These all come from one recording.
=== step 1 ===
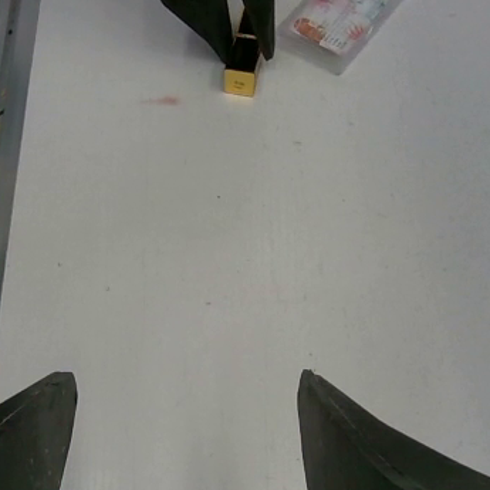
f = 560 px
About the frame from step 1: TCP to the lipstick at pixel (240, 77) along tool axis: 32.2 cm.
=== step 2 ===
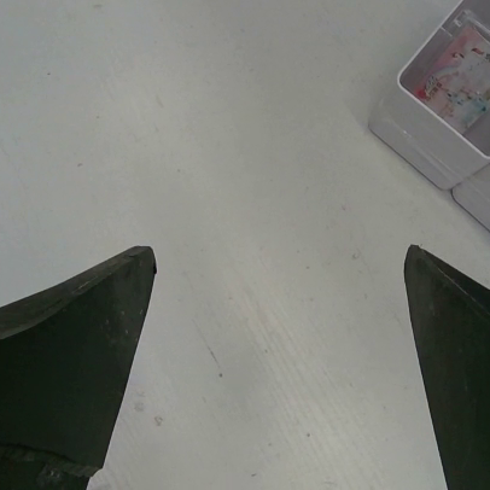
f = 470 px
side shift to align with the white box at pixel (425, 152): 10.7 cm right.
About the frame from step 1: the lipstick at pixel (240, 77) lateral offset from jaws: 2.7 cm right.
